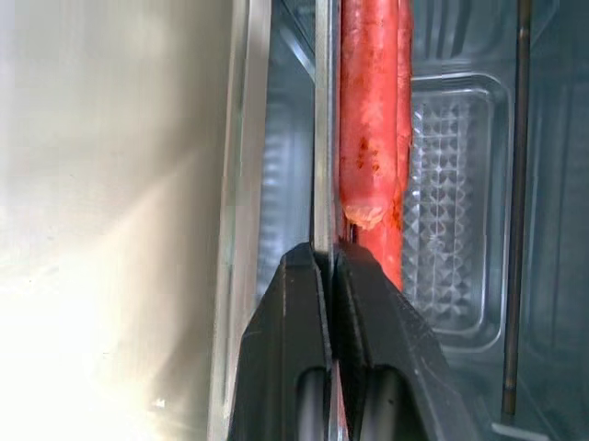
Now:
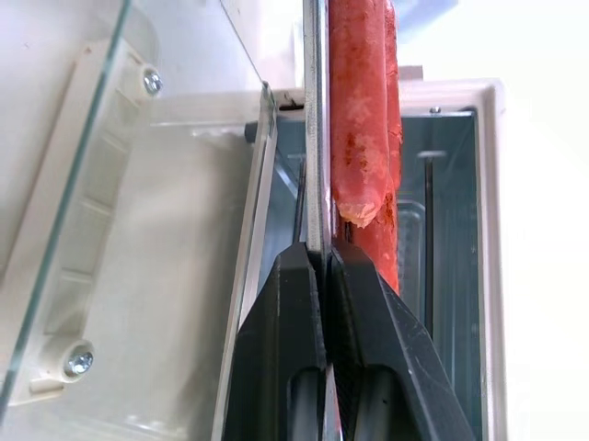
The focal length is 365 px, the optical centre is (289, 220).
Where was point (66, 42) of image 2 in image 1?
out of view
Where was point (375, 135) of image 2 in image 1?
moved
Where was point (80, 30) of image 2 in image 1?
out of view
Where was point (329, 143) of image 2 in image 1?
moved
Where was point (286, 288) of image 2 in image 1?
on the gripper
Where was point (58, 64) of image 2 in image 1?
out of view
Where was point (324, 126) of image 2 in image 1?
moved
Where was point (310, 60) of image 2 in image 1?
moved
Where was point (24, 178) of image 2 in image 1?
out of view
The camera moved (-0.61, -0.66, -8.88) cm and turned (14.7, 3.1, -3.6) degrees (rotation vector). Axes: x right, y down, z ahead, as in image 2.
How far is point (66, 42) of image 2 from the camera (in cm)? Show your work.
In image 1: out of view, so can't triangulate
Depth ≈ 17.5 cm
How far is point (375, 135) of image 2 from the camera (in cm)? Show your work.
In image 1: it moved, so can't triangulate
Depth ≈ 9.7 cm
